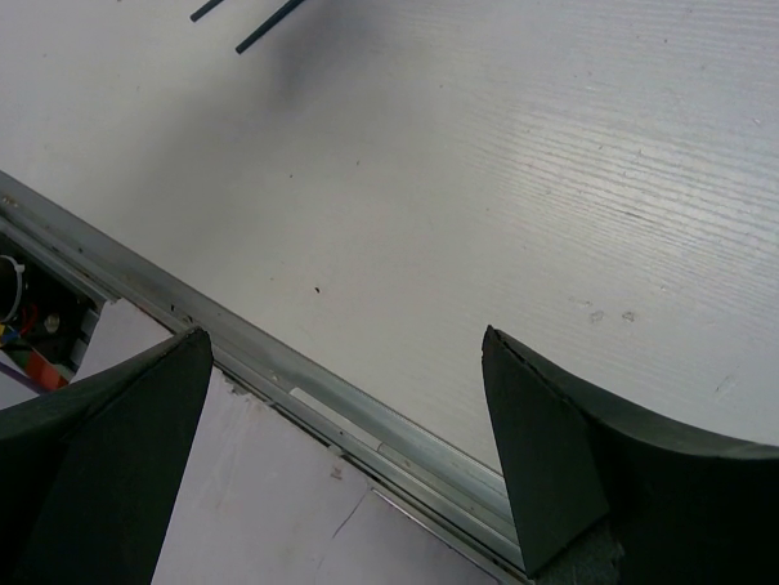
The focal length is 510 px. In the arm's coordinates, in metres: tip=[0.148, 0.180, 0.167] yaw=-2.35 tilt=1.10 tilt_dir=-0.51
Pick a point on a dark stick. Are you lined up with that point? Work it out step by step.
Dark stick: at (245, 44)
Going straight down, the gripper lands at: (486, 348)
Offset right in the picture ≈ -0.182 m
Offset up in the picture ≈ 0.238 m
Picture right, in the arm's axes = (cos(yaw), sin(yaw)) = (cos(-2.35), sin(-2.35)) = (-0.703, -0.711)
Picture up, in the arm's axes = (-sin(yaw), cos(yaw)) = (0.711, -0.703)
Move = offset right · picture right + offset up · picture up = -0.182 · (-0.703, -0.711) + 0.238 · (0.711, -0.703) = (0.297, -0.038) m
Goal = tip + move = (0.148, 0.180) + (0.297, -0.038) = (0.445, 0.142) m
Distance to move = √(0.297² + (-0.038)²) = 0.299 m
Lined up (within 0.02 m)? 0.299 ≥ 0.02, so no
